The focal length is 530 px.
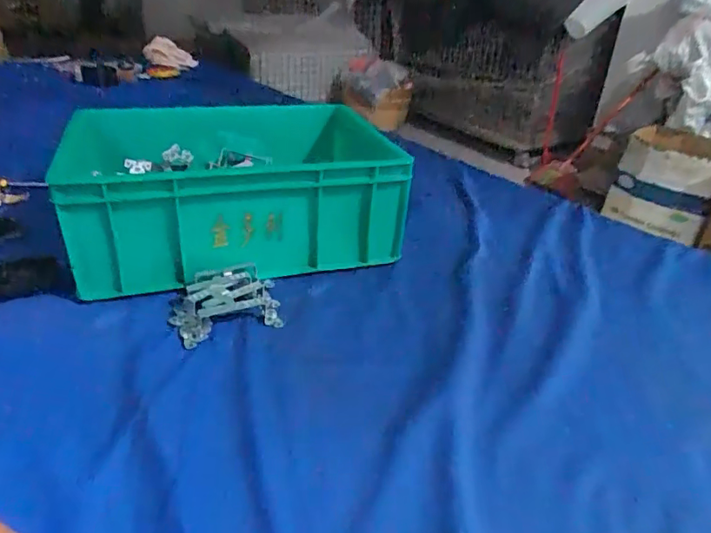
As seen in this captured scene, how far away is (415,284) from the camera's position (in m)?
0.682

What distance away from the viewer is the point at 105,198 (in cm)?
53.5

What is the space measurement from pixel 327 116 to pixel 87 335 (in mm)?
449

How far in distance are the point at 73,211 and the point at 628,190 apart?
227.3 cm

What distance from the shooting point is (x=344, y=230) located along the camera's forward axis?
0.662 meters

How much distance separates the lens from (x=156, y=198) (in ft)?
1.813

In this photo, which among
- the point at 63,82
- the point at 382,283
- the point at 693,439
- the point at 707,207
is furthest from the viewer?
the point at 707,207

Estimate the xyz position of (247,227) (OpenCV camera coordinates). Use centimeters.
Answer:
(-12.7, -4.6, 62.3)

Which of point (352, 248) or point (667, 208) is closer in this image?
point (352, 248)

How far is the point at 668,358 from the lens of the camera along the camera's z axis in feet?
1.865

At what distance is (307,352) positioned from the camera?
1.864 ft

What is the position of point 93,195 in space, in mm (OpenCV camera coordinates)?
(-264, -71, 532)

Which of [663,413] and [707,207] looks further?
[707,207]

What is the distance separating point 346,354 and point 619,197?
2.120 meters

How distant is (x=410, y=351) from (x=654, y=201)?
205.0 cm

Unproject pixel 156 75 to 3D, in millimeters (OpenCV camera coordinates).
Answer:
(-609, -585, 1621)

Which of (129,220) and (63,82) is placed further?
(63,82)

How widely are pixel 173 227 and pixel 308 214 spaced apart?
0.509 feet

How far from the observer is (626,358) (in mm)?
570

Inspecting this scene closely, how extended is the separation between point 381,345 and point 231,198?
0.771ft

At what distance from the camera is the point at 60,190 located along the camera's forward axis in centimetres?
52.8

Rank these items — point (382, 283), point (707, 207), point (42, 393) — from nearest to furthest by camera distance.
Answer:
point (42, 393) → point (382, 283) → point (707, 207)

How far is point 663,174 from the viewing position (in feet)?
7.085
